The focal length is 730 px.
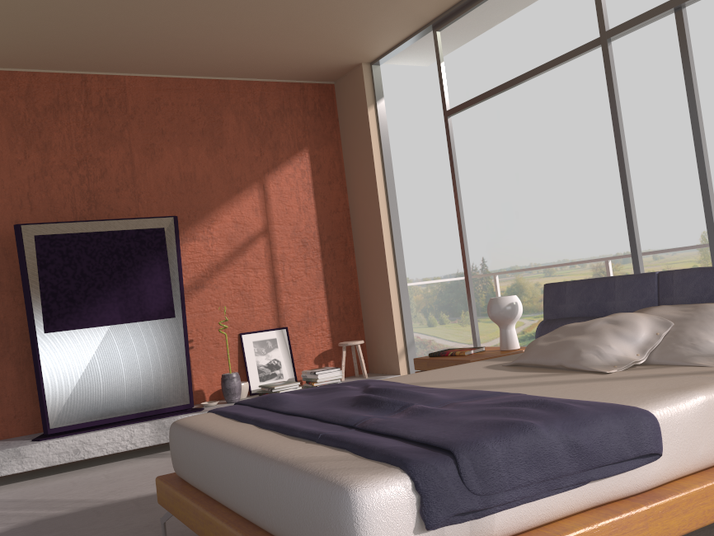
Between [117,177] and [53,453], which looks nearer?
[53,453]

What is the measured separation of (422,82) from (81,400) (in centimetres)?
1996

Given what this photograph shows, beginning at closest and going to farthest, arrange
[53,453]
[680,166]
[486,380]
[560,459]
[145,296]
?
[560,459], [486,380], [53,453], [145,296], [680,166]

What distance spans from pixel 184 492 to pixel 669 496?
1.85m

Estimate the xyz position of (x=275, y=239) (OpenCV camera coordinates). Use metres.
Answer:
(-0.75, -0.26, 6.79)

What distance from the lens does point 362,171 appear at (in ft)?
22.6

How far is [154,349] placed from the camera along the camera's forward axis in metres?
5.73

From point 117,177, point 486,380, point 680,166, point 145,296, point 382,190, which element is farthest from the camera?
point 680,166

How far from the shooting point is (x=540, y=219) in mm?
22862

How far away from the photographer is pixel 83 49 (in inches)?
222

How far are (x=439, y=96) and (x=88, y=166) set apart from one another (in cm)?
1875

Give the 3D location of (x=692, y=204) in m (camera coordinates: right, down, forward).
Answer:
(10.15, -1.91, 22.01)

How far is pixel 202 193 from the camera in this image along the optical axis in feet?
21.3

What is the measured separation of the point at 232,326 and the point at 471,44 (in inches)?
753

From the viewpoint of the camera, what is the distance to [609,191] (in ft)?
73.7

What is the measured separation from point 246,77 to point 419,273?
1718 centimetres

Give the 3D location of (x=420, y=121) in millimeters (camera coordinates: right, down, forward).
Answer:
(2076, -4754, 23641)

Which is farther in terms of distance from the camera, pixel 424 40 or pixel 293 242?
pixel 293 242

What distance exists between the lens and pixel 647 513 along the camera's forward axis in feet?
7.05

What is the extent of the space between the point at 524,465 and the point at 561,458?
129mm

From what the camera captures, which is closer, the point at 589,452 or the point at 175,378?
the point at 589,452

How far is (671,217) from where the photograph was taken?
22.1 meters

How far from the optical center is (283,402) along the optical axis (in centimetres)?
316
